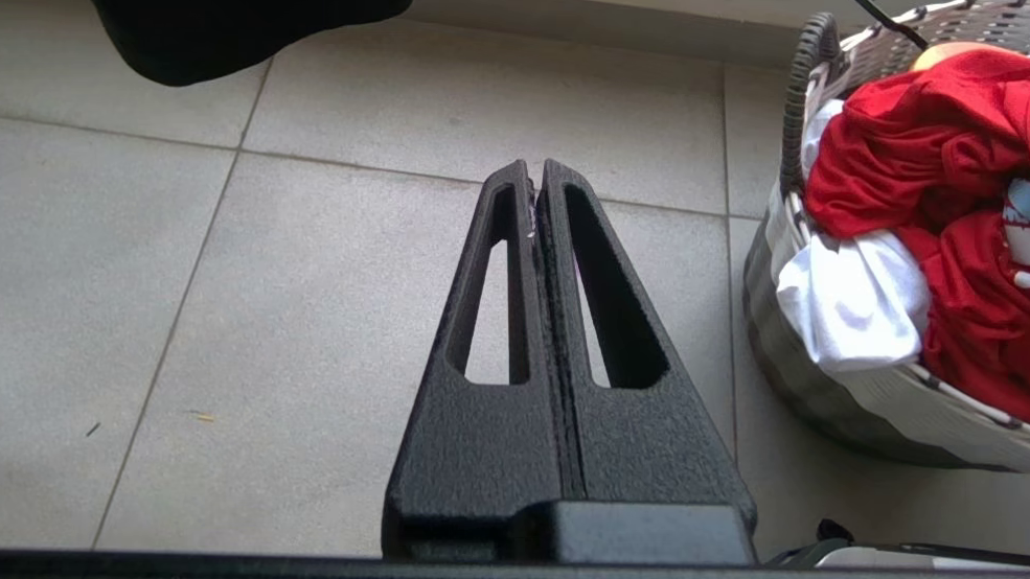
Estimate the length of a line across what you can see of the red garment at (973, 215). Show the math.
Physical span ≈ 21.3 cm
Endpoints: (973, 51), (973, 395)
Span in pixels = 395 - 51 = 344 px
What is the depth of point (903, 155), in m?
0.407
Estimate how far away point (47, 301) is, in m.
0.750
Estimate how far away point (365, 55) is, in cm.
91.6
